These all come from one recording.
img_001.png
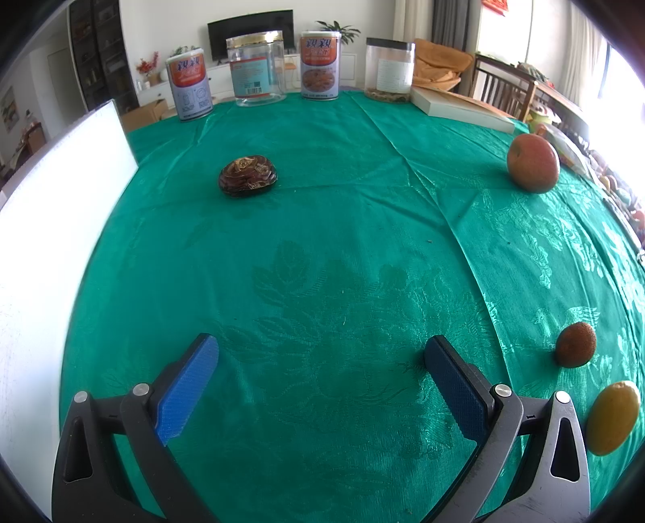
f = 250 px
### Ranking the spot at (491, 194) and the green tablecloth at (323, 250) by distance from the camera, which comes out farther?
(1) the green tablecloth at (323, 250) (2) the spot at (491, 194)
2

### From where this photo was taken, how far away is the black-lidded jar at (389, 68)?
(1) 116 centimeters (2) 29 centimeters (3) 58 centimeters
2

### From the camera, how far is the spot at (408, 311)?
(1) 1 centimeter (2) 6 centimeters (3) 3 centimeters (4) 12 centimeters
4

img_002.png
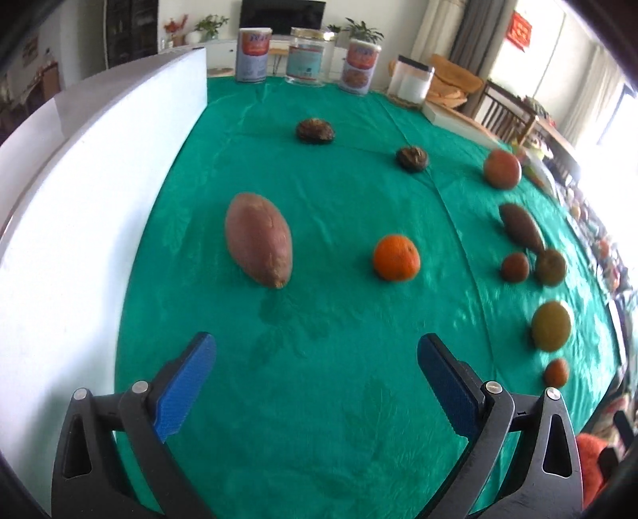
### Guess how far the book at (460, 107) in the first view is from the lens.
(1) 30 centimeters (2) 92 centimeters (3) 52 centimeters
1

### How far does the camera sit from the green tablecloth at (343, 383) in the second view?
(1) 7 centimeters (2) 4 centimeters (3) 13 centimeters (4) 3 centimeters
3

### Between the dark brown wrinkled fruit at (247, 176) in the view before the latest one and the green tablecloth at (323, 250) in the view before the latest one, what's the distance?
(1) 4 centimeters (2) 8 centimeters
2

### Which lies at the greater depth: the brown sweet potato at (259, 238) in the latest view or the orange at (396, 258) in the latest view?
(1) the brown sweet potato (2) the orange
2

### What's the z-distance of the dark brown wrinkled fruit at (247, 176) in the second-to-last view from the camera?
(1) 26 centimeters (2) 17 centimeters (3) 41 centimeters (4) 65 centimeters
2

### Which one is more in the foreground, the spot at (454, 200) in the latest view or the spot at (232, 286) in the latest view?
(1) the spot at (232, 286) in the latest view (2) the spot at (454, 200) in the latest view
1

